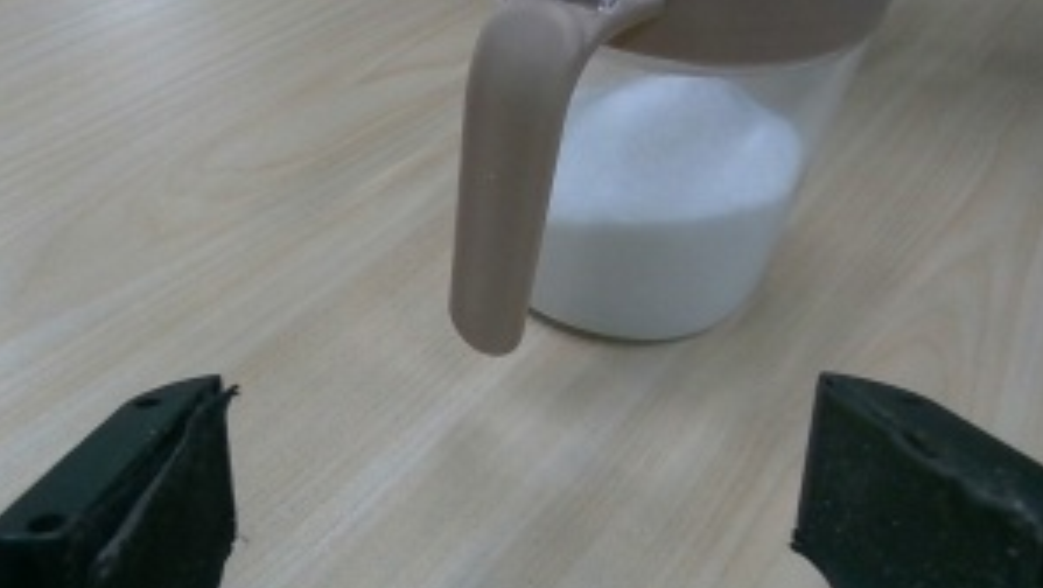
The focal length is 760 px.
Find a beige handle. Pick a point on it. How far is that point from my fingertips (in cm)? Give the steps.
Where the fingertips would meet: at (523, 411), depth ≈ 11.4 cm
Beige handle: at (544, 36), depth ≈ 11.8 cm
Ahead = object depth - fingertip depth = 11.8 - 11.4 = 0.4 cm
Right of the fingertips ≈ 0.4 cm
Down from the fingertips ≈ -5.8 cm
Distance = √(ahead² + right² + down²) = √(0.4² + 0.4² + (-5.8)²) = 5.8 cm
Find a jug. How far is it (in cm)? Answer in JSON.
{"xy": [635, 148], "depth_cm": 15.3}
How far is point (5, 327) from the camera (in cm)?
19.2
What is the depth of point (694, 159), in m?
0.15
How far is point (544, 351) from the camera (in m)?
0.19
